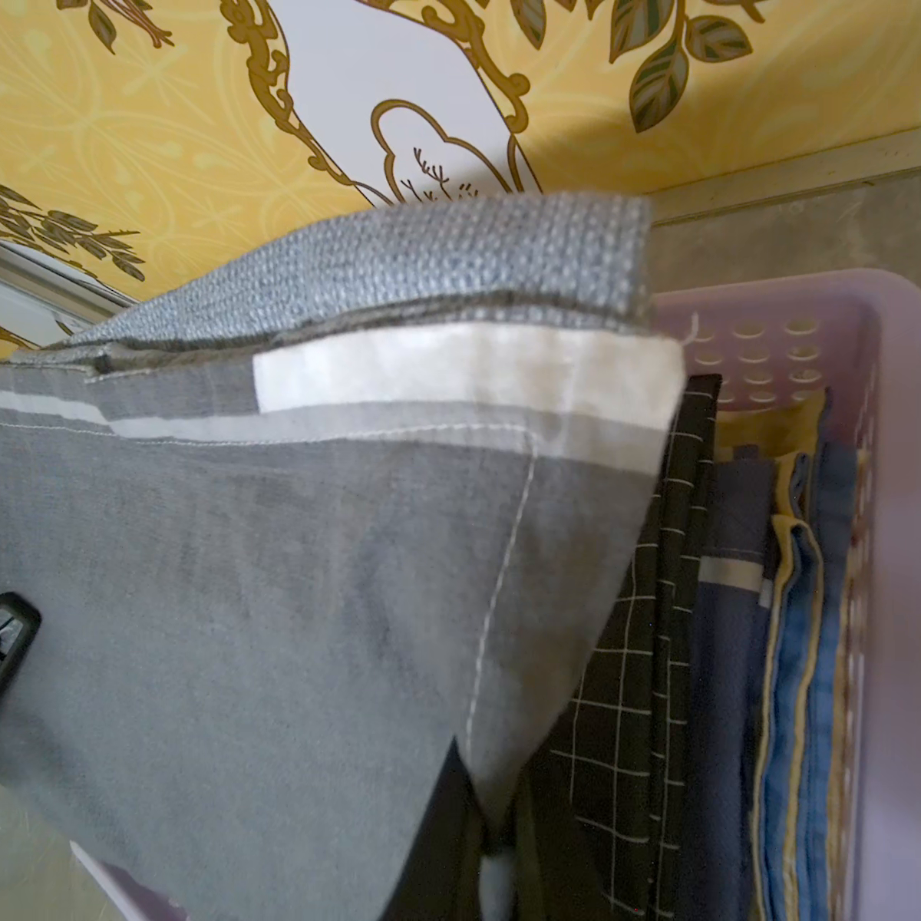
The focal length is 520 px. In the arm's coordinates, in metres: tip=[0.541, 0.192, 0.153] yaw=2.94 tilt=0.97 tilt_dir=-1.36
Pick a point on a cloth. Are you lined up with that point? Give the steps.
Cloth: at (255, 598)
Going straight down, the gripper lands at: (627, 734)
Error right in the image ≈ -0.064 m
Error up in the image ≈ 0.030 m
Image right, in the arm's axes = (cos(yaw), sin(yaw)) = (cos(2.94), sin(2.94)) = (-0.980, 0.200)
Image up, in the arm's axes = (-sin(yaw), cos(yaw)) = (-0.200, -0.980)
Move = error right × image right + error up × image up = -0.064 × (-0.980, 0.200) + 0.030 × (-0.200, -0.980) = (0.057, -0.042) m
Target = tip + move = (0.541, 0.192) + (0.057, -0.042) = (0.598, 0.150) m
Length of the move = √(0.057² + (-0.042)²) = 0.071 m
Lined up (within 0.02 m)? 0.071 ≥ 0.02, so no
